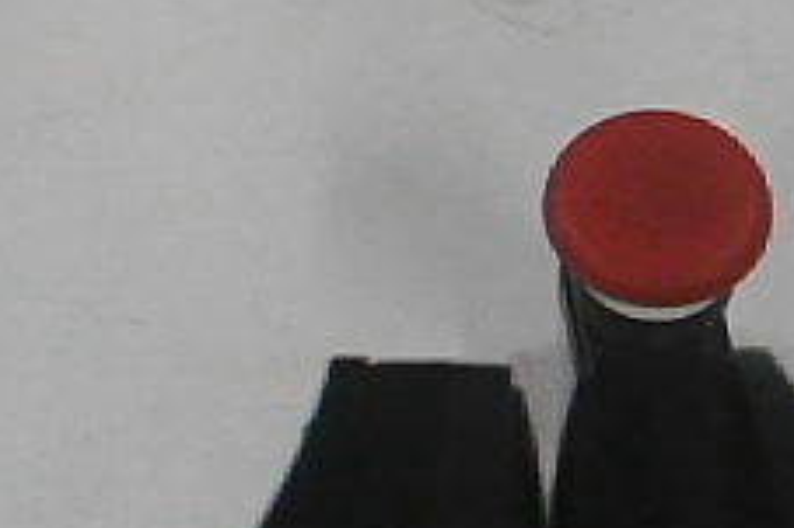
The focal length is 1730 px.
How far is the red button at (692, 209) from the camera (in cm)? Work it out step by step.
Physical size ≈ 3.7 cm
Opposite edges: (547, 209), (771, 209)
Size in the image = 771 − 547 = 224 px
Distance from the camera = focal length × physical size / size in the image = 1730 × 3.7 / 224 = 28.6 cm
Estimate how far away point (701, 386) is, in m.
0.104
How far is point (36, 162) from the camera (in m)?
0.379
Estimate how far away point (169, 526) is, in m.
0.327
